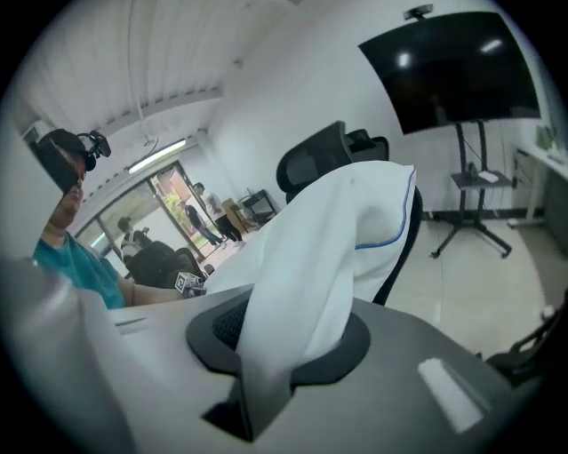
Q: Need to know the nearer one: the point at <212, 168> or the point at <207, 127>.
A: the point at <207, 127>
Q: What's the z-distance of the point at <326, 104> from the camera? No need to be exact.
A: about 1.0 m
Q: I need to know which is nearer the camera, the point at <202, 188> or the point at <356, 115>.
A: the point at <356, 115>
